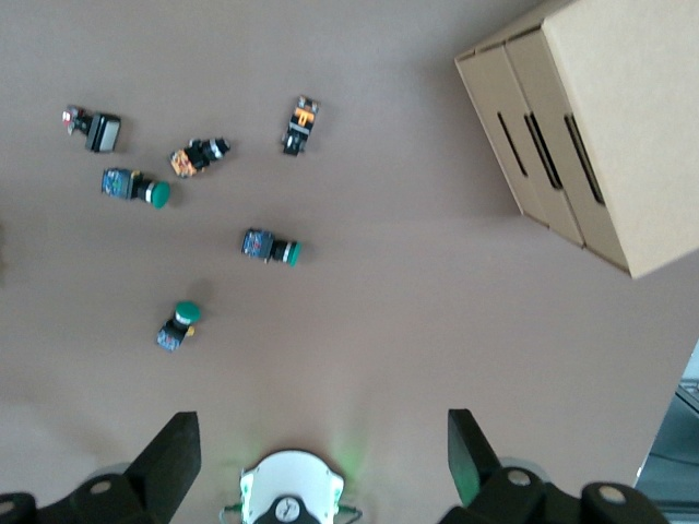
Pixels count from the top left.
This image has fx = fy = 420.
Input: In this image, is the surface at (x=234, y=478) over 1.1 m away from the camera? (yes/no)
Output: no
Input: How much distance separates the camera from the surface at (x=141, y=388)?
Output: around 0.701 m
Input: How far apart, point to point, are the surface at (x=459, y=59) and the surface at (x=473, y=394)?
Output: around 0.533 m
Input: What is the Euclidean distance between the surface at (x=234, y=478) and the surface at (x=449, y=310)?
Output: around 0.505 m
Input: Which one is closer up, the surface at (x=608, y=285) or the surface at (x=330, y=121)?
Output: the surface at (x=330, y=121)
